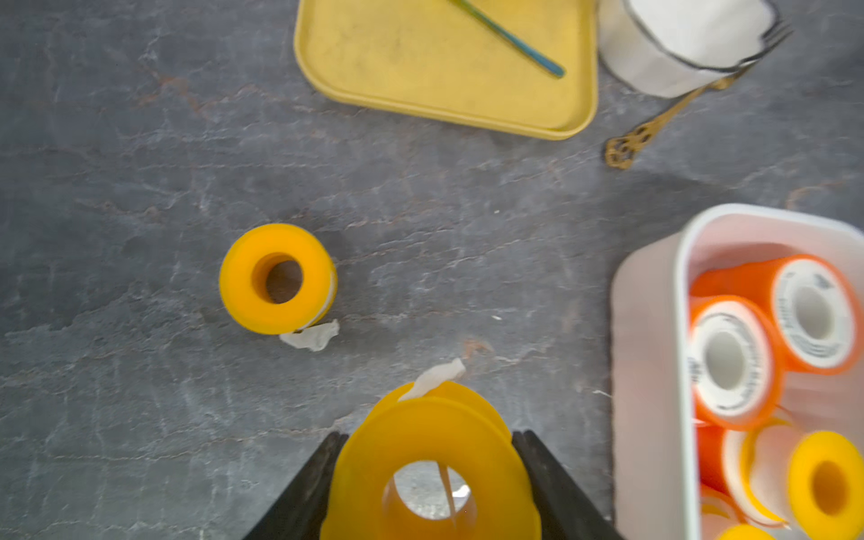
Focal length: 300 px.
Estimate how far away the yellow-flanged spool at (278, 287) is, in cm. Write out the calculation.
True size ≈ 5.8 cm
Endpoints: (268, 224), (286, 332)
Size in the image = √((286 − 268)² + (332 − 224)²) = 109 px
Depth = focal length × true size ÷ size in the image = 300 × 5.8 ÷ 109 = 16.0 cm
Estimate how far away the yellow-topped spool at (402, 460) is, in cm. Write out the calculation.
True size ≈ 4.7 cm
Endpoints: (337, 460), (520, 460)
Size in the image = 520 − 337 = 183 px
Depth = focal length × true size ÷ size in the image = 300 × 4.7 ÷ 183 = 7.7 cm
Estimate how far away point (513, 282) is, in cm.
21.5
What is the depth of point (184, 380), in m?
0.174
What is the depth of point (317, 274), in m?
0.171
